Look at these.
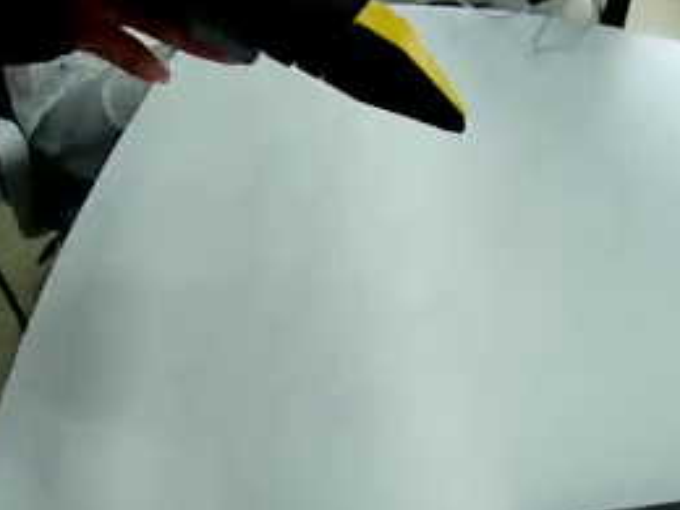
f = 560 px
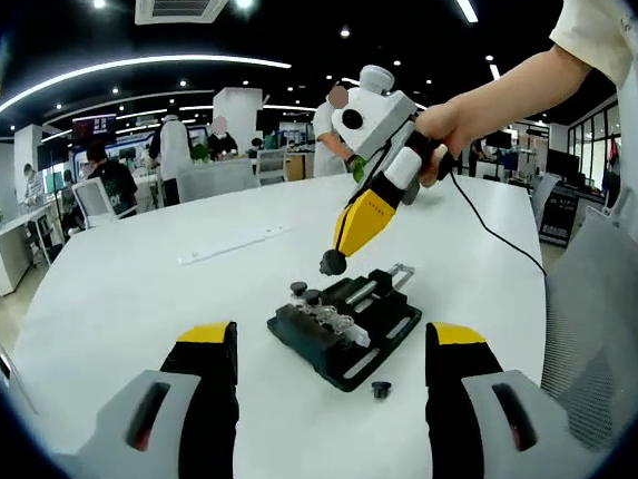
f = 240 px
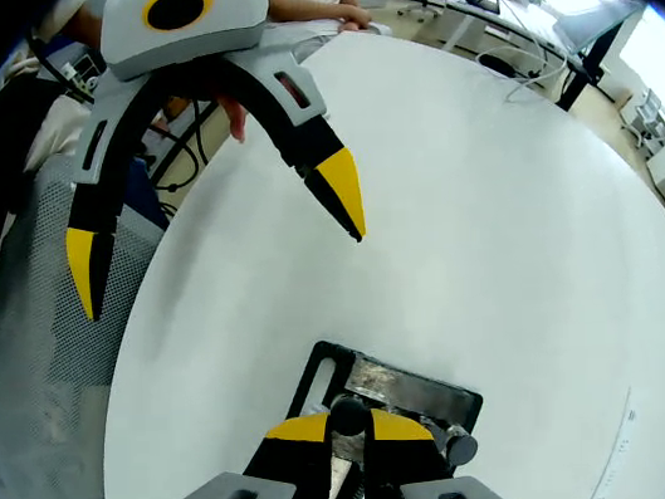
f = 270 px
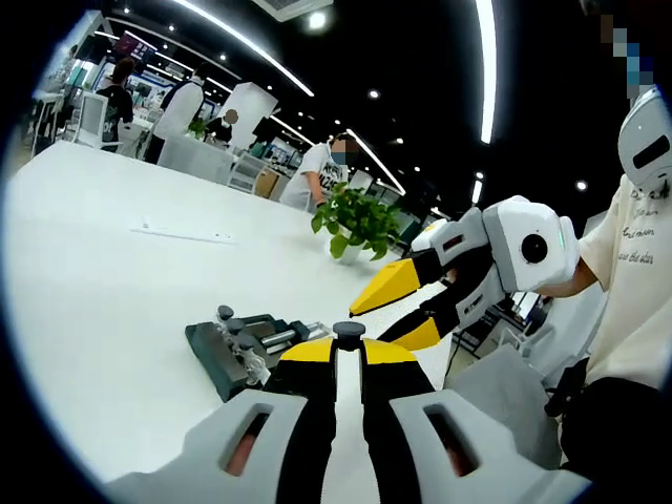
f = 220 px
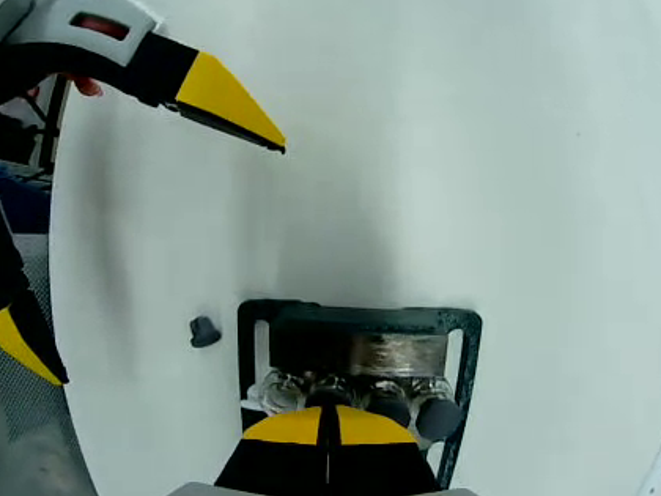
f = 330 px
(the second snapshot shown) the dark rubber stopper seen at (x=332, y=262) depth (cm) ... 16.5
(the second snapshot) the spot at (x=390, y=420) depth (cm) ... 15.3
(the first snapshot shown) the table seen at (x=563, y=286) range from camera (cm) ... 23.7
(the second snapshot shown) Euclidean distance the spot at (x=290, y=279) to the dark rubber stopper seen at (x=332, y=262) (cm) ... 22.8
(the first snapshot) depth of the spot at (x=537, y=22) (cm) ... 50.8
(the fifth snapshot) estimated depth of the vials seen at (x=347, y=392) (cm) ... 13.1
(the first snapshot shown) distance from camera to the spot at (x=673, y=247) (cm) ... 25.8
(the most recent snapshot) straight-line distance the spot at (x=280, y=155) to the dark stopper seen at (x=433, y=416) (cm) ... 15.4
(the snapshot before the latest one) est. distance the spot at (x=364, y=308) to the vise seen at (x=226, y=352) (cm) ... 15.5
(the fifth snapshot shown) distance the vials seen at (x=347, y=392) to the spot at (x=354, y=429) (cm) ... 4.3
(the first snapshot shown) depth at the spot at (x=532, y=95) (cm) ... 37.6
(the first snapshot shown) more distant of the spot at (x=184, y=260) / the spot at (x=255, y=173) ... spot at (x=255, y=173)
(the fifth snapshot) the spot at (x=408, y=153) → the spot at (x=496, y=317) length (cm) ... 10.7
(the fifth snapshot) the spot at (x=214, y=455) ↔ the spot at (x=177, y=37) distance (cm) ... 30.4
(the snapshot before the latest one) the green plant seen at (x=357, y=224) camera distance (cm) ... 78.4
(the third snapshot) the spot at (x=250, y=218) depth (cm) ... 23.0
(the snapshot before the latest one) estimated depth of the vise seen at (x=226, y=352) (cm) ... 17.7
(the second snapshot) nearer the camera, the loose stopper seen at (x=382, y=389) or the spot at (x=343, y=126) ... loose stopper seen at (x=382, y=389)
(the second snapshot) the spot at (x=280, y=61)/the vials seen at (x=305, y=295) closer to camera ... vials seen at (x=305, y=295)
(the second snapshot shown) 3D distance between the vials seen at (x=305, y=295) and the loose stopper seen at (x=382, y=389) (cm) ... 12.1
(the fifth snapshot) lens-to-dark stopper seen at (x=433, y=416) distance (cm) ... 11.6
